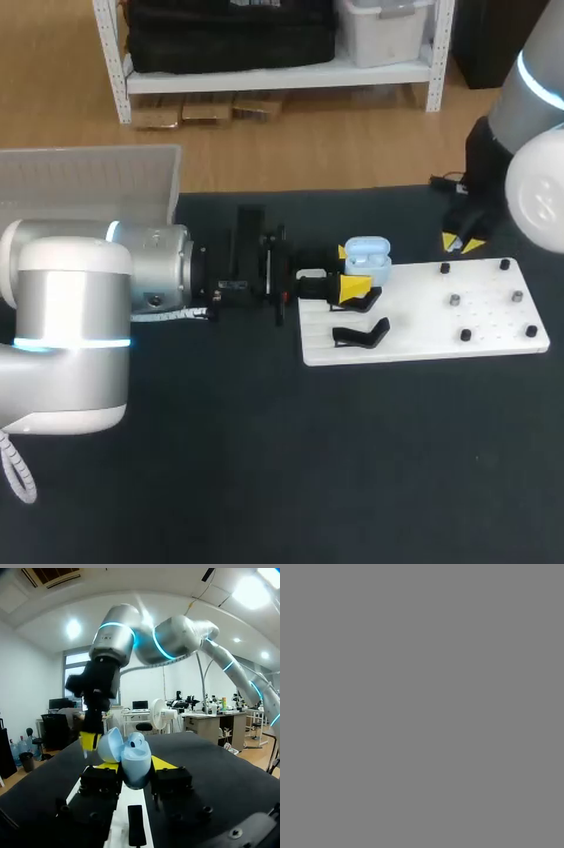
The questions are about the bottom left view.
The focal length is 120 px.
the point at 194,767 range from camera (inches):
11.5
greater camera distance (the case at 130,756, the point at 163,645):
point at 163,645
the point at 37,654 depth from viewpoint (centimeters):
184.5
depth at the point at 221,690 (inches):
106.8
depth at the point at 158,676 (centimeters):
283.6
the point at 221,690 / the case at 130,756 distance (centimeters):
344.8
